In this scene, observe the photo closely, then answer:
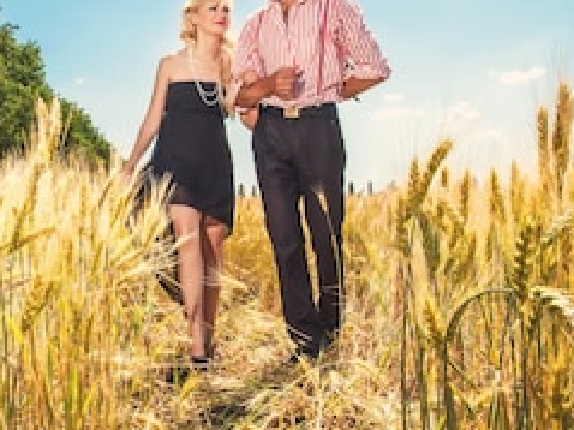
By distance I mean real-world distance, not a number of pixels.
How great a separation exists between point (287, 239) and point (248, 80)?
2.97 ft

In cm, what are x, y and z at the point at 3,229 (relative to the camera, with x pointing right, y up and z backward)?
(-81, -5, -235)

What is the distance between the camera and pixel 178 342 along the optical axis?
5.27 meters

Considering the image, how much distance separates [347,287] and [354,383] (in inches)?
101

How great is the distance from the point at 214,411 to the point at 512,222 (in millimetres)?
2119

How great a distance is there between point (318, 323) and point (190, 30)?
1.92 meters

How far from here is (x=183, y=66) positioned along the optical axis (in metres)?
5.12

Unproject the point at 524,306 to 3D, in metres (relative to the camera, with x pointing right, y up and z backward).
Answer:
(0.41, -0.16, -1.62)

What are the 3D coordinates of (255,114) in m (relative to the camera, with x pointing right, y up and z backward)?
(-0.19, 0.57, -4.84)

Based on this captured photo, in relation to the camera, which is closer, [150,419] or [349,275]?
[150,419]

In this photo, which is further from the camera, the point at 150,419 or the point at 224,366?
the point at 224,366

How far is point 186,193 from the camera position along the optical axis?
4953mm

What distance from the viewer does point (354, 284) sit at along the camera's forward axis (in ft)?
20.5

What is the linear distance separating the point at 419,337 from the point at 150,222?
212 centimetres

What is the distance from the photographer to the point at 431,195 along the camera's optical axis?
96.0 inches

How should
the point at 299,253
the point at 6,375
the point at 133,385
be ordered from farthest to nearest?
1. the point at 299,253
2. the point at 133,385
3. the point at 6,375

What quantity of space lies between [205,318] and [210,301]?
0.40ft

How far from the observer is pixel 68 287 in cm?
239

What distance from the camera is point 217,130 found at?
17.0 feet

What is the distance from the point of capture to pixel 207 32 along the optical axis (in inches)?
201

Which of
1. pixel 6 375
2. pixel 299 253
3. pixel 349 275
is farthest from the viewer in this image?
pixel 349 275

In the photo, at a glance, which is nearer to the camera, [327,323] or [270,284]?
[327,323]

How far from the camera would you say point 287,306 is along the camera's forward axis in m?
4.73
